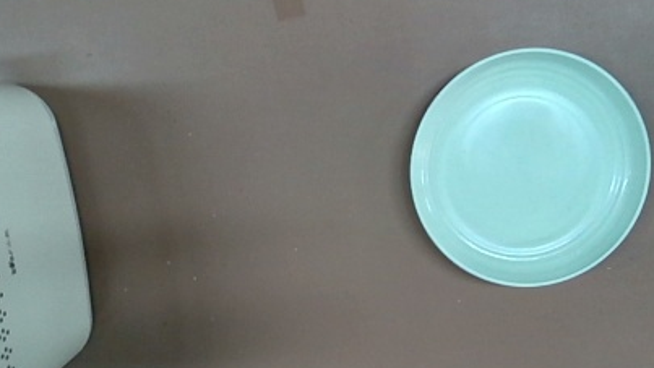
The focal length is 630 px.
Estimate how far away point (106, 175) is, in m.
0.554
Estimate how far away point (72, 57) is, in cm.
54.0
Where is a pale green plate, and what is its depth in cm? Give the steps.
Location: (531, 159)
Endpoints: (411, 167), (649, 167)
Size in the image = 649 - 411 = 238 px
Physical size ≈ 20.0 cm
Depth = focal length * physical size / size in the image = 630 * 20.0 / 238 = 52.9 cm
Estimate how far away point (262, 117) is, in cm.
54.4
